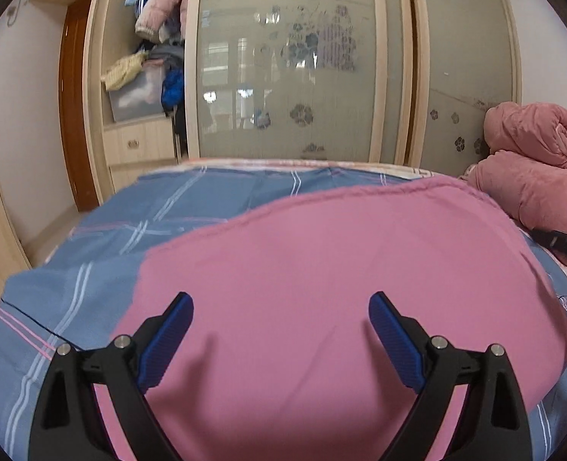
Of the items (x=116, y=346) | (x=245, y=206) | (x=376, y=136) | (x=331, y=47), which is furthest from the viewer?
(x=376, y=136)

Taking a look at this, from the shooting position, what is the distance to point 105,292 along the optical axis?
21.1 cm

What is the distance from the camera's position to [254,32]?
0.660 m

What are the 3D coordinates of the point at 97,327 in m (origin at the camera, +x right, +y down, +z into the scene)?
(-0.193, 0.101, 0.171)

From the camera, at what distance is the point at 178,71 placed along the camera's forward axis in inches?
29.34

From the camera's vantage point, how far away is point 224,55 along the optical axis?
703 millimetres

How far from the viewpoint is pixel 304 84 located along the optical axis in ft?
2.541

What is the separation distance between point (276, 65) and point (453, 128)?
33.29 inches

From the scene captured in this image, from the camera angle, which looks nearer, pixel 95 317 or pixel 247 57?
pixel 95 317

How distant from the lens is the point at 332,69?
0.741m

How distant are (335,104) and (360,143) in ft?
0.620

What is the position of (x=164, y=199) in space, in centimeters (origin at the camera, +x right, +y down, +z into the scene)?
(-27.2, -7.0, 48.5)

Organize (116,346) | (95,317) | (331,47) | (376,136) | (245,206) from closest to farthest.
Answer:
(116,346) → (95,317) → (245,206) → (331,47) → (376,136)

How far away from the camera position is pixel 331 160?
3.033ft

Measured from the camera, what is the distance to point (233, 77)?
2.468 feet

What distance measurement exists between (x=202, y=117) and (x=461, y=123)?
3.874 feet

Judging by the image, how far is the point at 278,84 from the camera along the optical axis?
772mm

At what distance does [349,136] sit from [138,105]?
97.7 centimetres

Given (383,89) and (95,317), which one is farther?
(383,89)

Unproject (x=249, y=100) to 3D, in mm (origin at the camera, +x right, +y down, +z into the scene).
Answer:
(-131, -500, 803)

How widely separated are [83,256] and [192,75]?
0.811 meters

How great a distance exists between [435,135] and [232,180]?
3.000 feet

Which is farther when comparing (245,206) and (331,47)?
(331,47)
